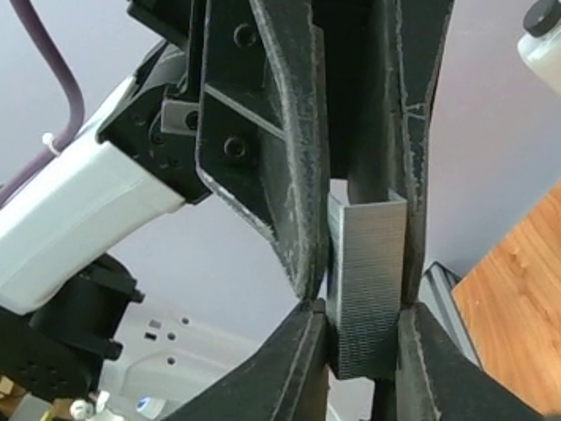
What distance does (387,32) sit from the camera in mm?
148

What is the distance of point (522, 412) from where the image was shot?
8.0 cm

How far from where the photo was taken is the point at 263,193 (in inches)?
6.89

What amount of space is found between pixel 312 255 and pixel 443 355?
0.114ft

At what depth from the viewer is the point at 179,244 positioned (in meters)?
0.815

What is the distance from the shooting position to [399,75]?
14.4 cm

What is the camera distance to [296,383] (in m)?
0.094

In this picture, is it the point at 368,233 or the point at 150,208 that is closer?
the point at 368,233

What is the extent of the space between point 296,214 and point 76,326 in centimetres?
36.9

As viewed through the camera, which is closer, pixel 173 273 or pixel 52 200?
pixel 52 200

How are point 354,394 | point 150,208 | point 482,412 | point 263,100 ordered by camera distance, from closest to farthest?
point 482,412 < point 263,100 < point 150,208 < point 354,394

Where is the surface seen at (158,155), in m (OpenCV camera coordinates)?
(-0.055, -0.025, 0.327)

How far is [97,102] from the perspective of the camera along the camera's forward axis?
2.402 ft

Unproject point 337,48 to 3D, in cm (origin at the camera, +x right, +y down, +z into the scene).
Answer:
(1.5, -4.0, 16.9)

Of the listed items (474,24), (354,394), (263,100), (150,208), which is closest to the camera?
(263,100)

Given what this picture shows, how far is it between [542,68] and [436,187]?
9.31 inches

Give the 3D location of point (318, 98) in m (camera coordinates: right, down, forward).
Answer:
(0.008, -0.023, 0.141)

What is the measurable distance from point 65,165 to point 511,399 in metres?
0.314

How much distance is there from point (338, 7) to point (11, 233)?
0.954ft

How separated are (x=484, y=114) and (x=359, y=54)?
61.3 cm

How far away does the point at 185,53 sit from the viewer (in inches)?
11.65

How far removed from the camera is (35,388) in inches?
18.77

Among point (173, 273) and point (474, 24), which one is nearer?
point (474, 24)
